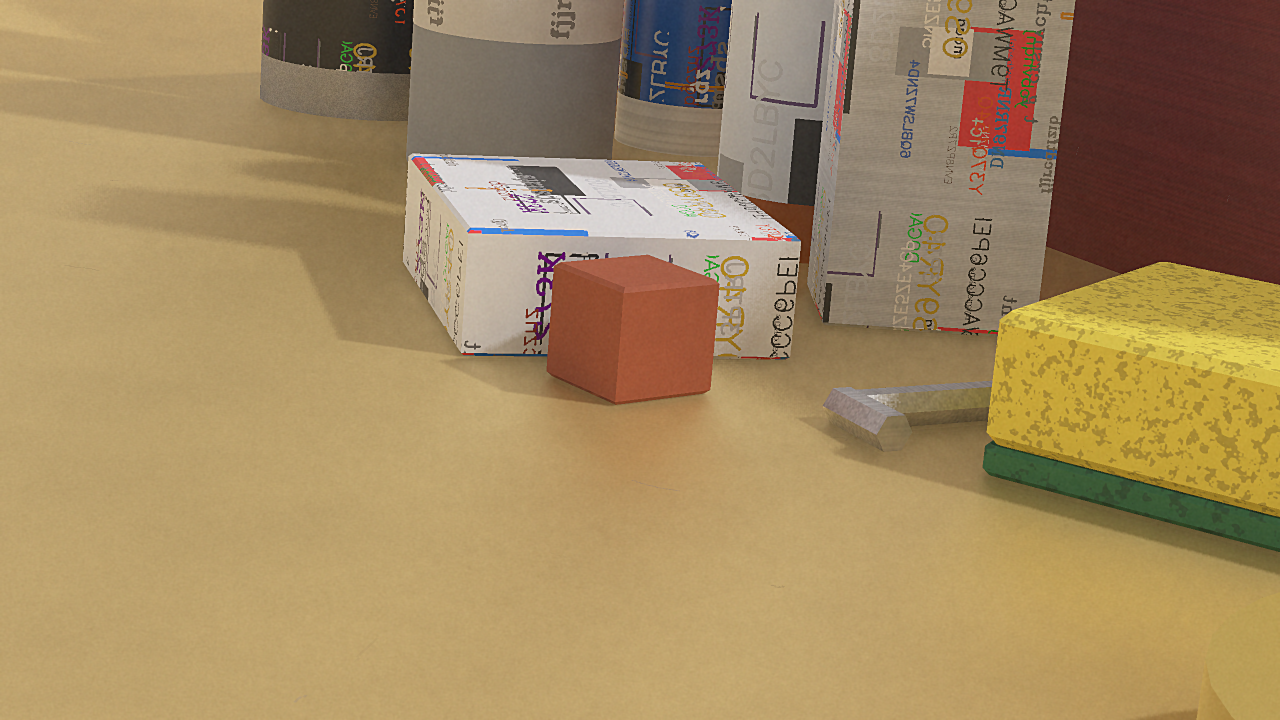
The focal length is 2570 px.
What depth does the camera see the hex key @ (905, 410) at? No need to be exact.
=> 51 cm
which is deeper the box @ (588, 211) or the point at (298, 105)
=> the point at (298, 105)
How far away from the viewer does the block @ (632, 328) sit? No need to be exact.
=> 51 cm
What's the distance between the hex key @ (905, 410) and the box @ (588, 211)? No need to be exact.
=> 9 cm
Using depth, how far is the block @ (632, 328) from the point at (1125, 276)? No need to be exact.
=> 10 cm
